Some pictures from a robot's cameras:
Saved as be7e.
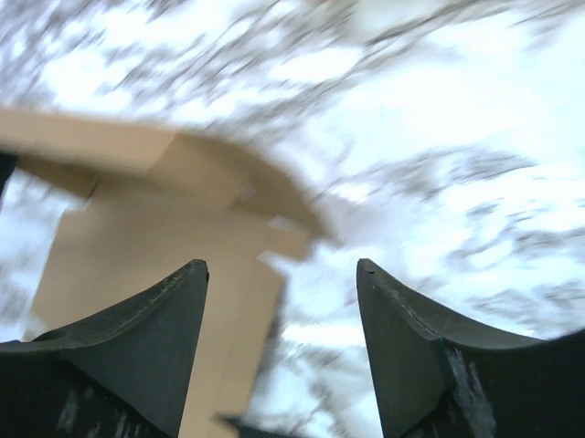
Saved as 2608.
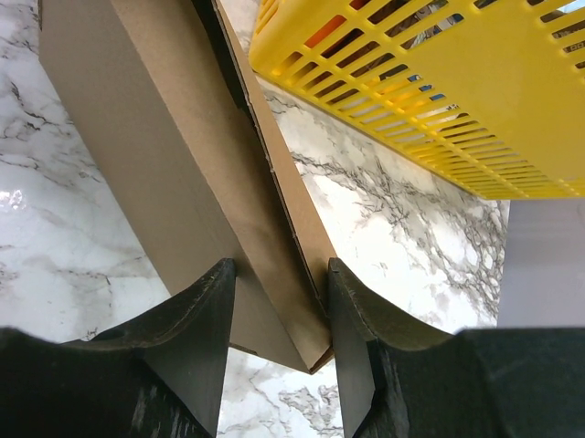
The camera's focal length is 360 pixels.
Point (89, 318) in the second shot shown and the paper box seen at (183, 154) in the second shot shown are 14.5 cm apart.
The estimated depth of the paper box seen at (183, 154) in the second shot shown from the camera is 13.5 cm.
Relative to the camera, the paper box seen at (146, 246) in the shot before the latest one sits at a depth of 32.5 cm.
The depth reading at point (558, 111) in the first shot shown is 22.7 cm.
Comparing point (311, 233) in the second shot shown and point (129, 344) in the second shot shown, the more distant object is point (311, 233) in the second shot shown.
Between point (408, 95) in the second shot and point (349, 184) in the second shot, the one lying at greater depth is point (349, 184) in the second shot.
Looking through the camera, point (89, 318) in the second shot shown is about 21.8 cm away.
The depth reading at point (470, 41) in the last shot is 20.8 cm.
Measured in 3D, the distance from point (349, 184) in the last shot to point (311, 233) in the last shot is 21.8 cm.
